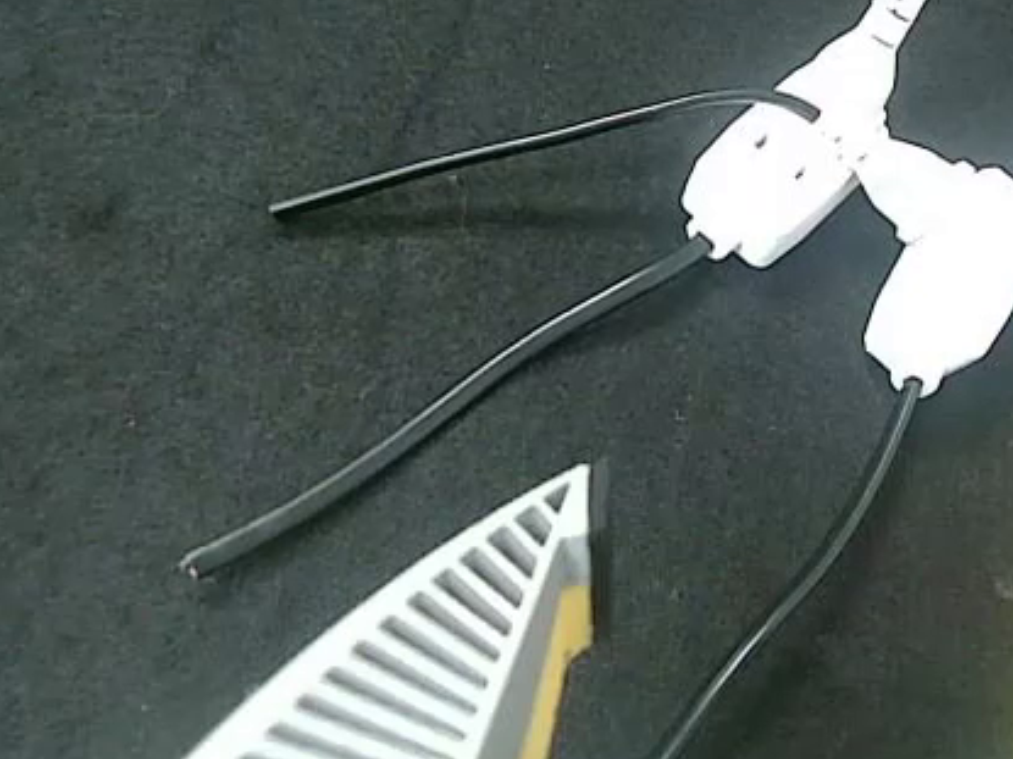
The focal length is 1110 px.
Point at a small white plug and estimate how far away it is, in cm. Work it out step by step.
Pixel: (967, 225)
Edges: (948, 162), (957, 369)
Size in the image = √((957 - 948)² + (369 - 162)²) = 207 px
Real size ≈ 4.9 cm
Depth = focal length × real size / size in the image = 1110 × 4.9 / 207 = 26.3 cm
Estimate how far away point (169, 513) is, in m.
0.211
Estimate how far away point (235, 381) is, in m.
0.226
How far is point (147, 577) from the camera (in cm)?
20.5
